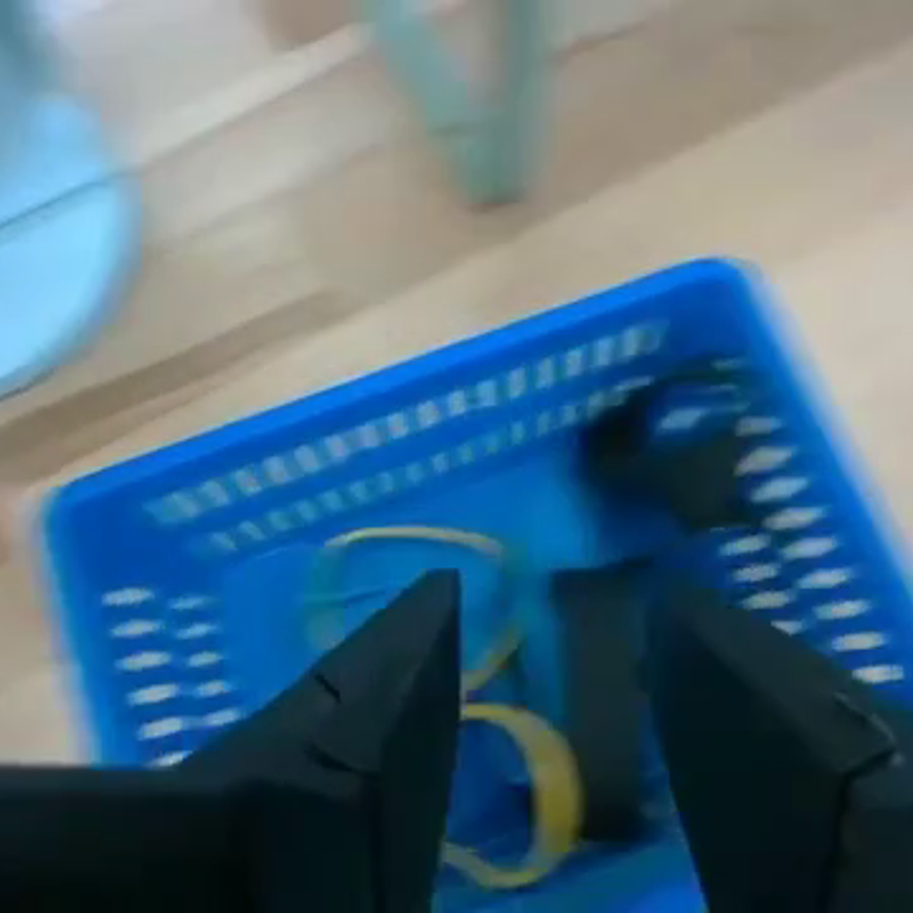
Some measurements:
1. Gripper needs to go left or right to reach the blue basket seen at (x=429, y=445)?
left
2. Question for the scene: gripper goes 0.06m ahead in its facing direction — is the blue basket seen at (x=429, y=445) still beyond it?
yes
